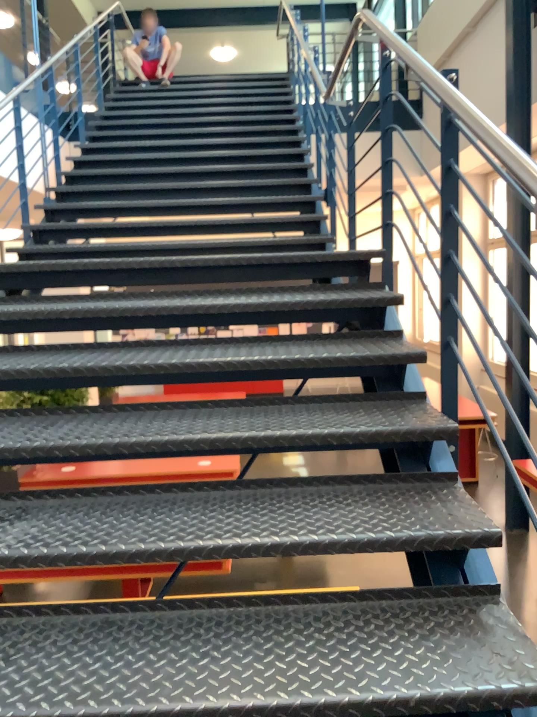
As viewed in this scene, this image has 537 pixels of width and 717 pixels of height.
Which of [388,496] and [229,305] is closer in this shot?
[388,496]

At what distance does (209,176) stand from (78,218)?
1.14 m

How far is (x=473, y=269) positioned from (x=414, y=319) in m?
0.65

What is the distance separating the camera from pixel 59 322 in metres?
2.27

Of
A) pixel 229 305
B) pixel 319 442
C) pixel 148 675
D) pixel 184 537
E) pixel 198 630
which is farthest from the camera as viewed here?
pixel 229 305

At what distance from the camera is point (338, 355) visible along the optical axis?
2.07 meters

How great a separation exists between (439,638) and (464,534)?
0.24 m

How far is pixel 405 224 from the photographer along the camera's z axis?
7.77ft

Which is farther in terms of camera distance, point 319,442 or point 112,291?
point 112,291

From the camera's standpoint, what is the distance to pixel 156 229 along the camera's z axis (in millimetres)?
4227

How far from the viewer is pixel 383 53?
261 cm

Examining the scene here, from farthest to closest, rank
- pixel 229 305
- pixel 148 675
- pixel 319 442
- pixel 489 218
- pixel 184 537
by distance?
pixel 229 305 → pixel 319 442 → pixel 489 218 → pixel 184 537 → pixel 148 675

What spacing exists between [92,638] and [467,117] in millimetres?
1372

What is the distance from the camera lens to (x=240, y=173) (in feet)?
16.1

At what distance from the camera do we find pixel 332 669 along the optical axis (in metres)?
1.17

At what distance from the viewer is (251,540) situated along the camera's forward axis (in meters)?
1.39

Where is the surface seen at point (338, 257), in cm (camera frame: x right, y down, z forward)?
(32, -41, 268)

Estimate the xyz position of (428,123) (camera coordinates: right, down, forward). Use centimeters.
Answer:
(56, -79, 208)

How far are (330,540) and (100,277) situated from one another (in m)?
1.59

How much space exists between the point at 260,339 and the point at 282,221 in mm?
2238

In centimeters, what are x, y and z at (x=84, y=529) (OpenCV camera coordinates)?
(-44, 43, 145)

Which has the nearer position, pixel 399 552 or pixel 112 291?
pixel 399 552

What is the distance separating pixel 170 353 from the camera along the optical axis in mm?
2092
